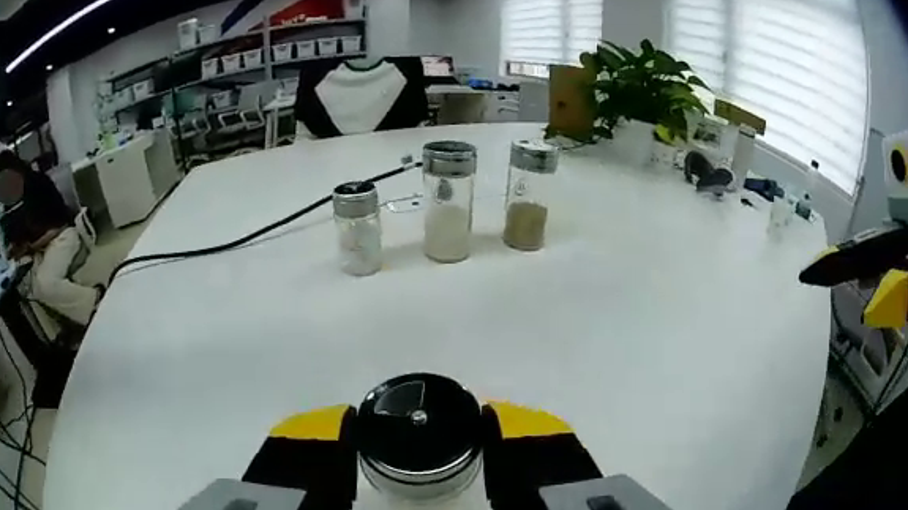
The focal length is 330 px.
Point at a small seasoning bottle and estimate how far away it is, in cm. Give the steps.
Location: (357, 212)
Edges: (353, 182), (363, 276)
Size in the image = √((363 - 353)² + (276 - 182)²) = 95 px
Actual size ≈ 9.6 cm
Depth = focal length · actual size / size in the image = 330 · 9.6 / 95 = 33.3 cm
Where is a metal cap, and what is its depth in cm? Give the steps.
Location: (446, 157)
Edges: (423, 158), (476, 158)
Size in the image = 476 - 423 = 53 px
Actual size ≈ 5.1 cm
Depth = focal length · actual size / size in the image = 330 · 5.1 / 53 = 31.8 cm
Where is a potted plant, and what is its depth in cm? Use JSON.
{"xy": [645, 97], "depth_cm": 64.5}
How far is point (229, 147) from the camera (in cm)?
363.9
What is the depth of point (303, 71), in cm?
100.1
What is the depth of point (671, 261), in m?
0.360
